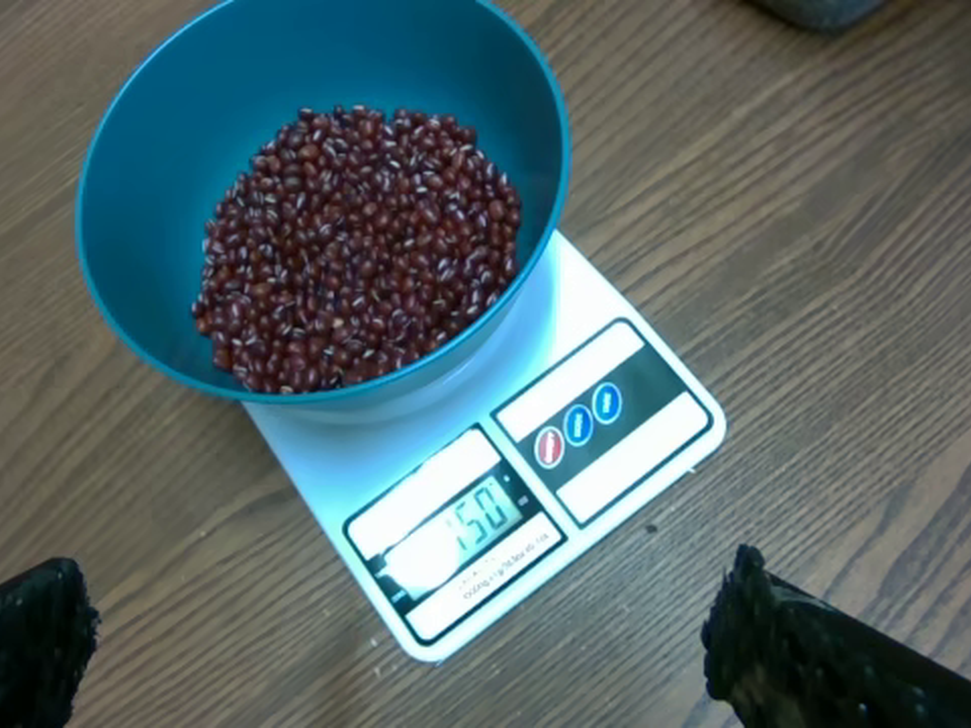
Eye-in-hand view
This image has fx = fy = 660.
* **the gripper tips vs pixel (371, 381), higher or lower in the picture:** lower
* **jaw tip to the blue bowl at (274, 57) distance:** 23.6 cm
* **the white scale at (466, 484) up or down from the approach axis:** down
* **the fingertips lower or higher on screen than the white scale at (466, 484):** lower
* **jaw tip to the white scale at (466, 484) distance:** 16.2 cm
